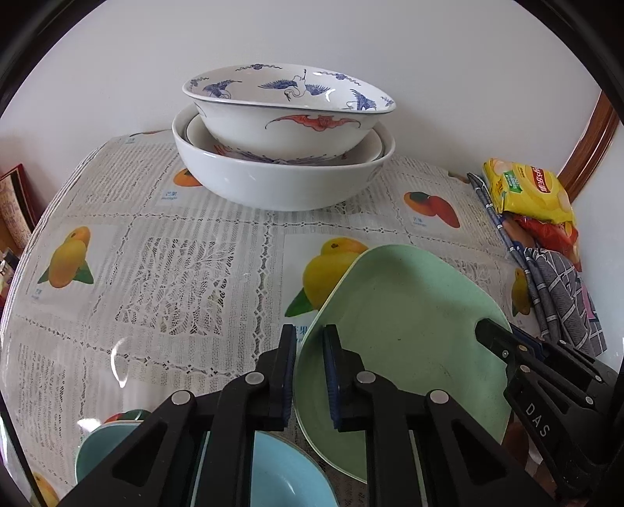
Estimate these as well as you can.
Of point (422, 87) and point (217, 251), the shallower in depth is point (217, 251).
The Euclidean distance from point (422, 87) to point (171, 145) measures 35.0 centimeters.
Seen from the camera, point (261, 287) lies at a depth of 15.9 centimeters.
